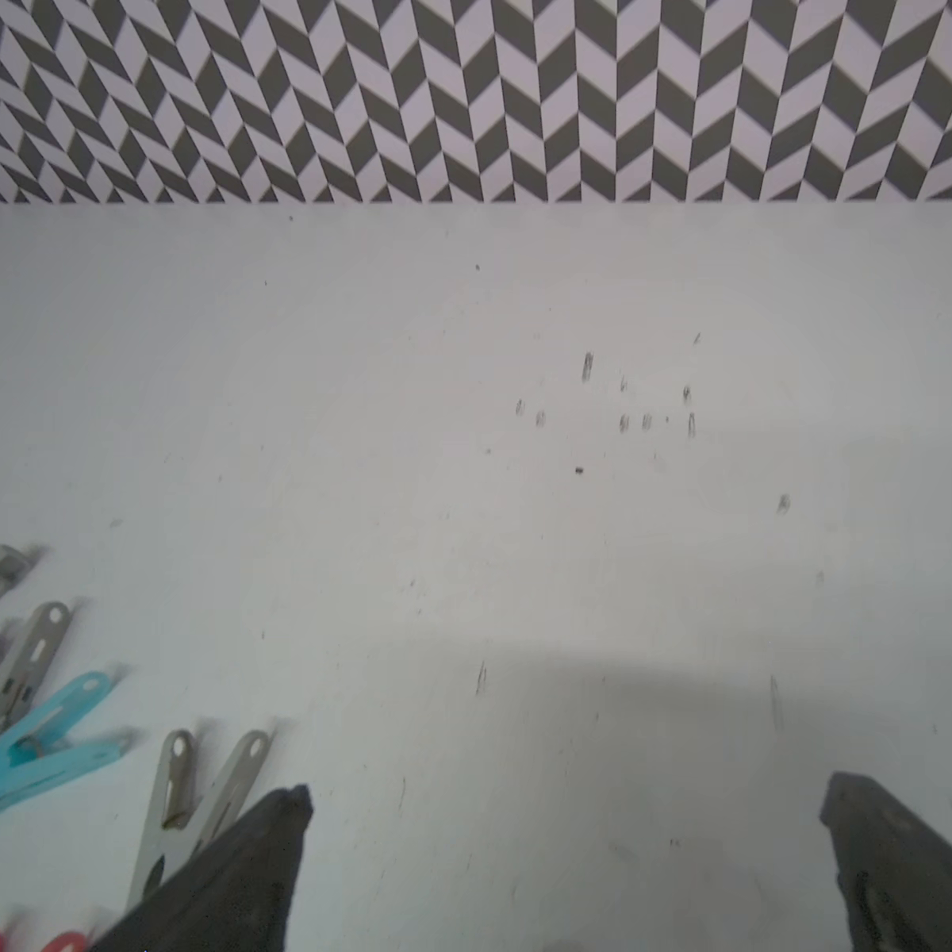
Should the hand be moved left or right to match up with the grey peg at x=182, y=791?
left
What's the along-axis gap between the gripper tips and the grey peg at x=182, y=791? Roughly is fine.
~0.05 meters
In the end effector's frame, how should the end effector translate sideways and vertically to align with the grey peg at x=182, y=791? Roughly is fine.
left: 0.11 meters and down: 0.07 meters
